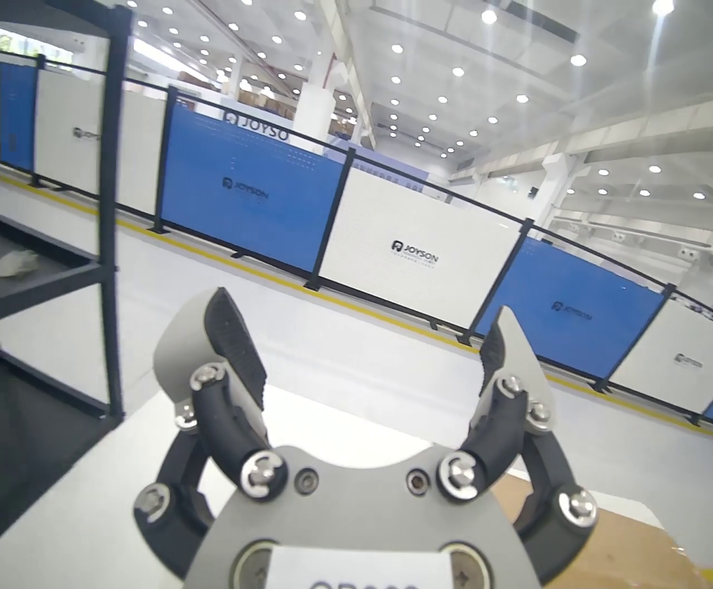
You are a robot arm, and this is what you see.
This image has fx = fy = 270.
Taking depth into account, point (x=463, y=329) and point (x=390, y=395) are 1.2 meters apart.
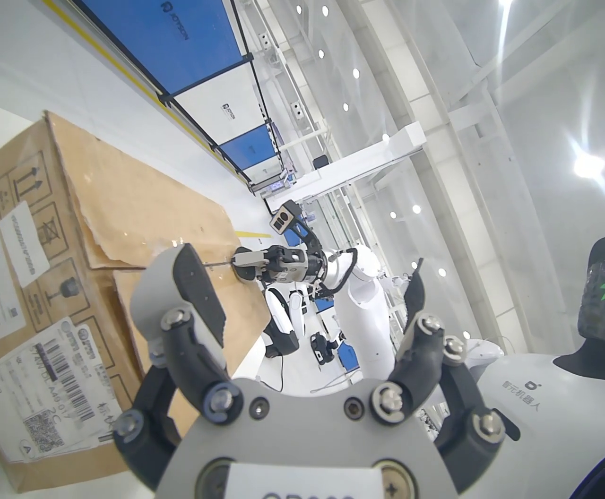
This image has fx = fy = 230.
Taking depth into account, point (x=336, y=206) and point (x=390, y=457) are 8.7 meters apart.
